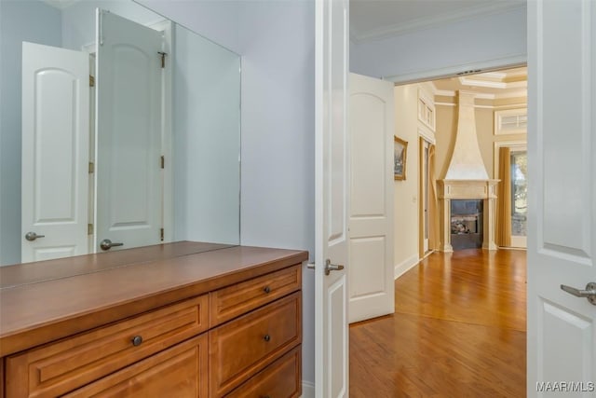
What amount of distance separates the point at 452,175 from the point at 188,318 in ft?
23.7

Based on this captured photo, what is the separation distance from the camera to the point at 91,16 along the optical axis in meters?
1.52

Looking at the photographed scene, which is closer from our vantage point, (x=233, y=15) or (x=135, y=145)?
(x=135, y=145)

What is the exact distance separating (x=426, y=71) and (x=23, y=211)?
346 cm

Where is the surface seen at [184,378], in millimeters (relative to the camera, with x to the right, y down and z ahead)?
(-392, 623, 1200)

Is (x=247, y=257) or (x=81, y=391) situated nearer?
(x=81, y=391)

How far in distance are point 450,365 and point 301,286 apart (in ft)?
4.35

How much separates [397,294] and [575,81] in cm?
340

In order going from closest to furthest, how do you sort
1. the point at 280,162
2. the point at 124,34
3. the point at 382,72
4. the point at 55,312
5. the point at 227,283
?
the point at 55,312 < the point at 227,283 < the point at 124,34 < the point at 280,162 < the point at 382,72

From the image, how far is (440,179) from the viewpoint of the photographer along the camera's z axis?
7512mm

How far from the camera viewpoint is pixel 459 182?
292 inches

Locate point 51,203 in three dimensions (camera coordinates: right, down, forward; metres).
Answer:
(-0.95, 0.02, 1.34)

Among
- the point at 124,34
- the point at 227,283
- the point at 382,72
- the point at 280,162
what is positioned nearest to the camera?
the point at 227,283

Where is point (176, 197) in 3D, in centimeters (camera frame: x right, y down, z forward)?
(-71, -1, 203)

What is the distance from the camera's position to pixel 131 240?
5.78ft

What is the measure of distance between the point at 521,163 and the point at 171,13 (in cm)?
802

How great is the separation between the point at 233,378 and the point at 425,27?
3565mm

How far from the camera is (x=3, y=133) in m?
1.22

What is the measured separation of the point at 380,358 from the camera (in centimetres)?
256

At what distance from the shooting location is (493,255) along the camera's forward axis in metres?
6.75

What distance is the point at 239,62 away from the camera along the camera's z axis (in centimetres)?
224

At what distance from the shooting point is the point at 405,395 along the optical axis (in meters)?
2.08
